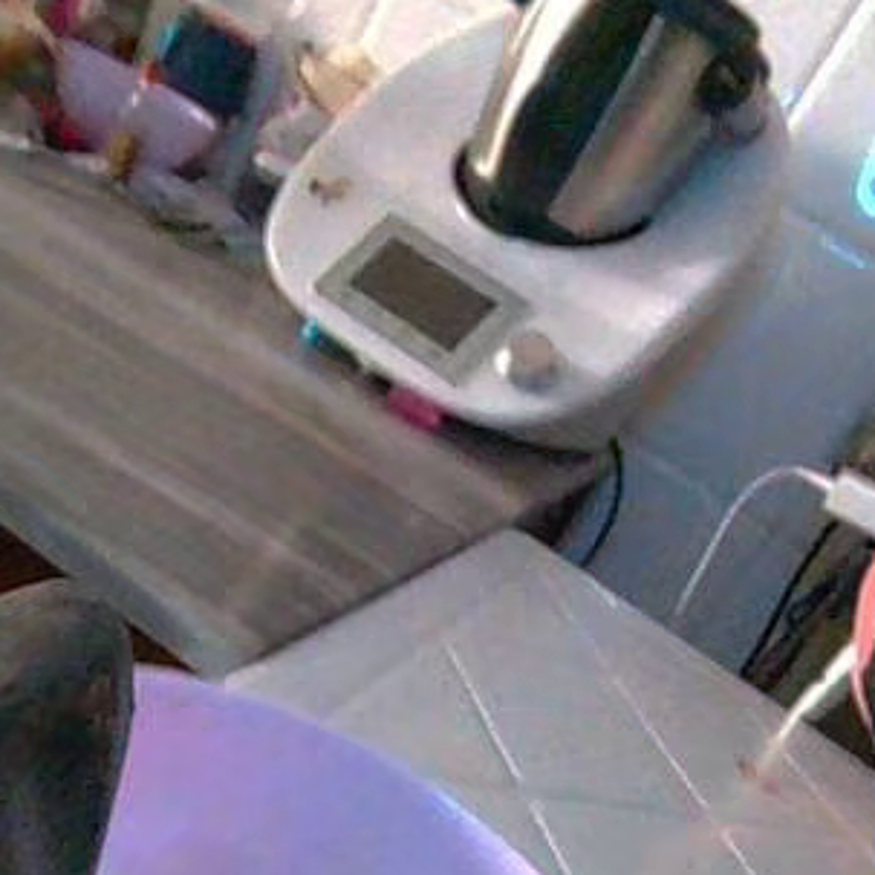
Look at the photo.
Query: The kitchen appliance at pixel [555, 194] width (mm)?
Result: 308 millimetres
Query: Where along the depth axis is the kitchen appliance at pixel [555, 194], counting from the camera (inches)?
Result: 30.1 inches
